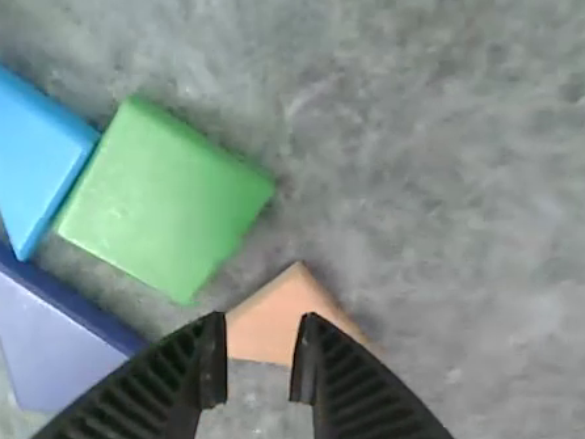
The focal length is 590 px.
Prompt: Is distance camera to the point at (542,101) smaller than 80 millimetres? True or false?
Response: False

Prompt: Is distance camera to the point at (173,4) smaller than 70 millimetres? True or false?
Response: False

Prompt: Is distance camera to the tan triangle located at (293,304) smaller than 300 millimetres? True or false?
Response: True

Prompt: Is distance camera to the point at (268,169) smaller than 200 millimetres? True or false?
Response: True

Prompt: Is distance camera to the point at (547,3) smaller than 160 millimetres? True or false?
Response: True

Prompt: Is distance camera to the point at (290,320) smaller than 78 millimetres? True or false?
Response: False

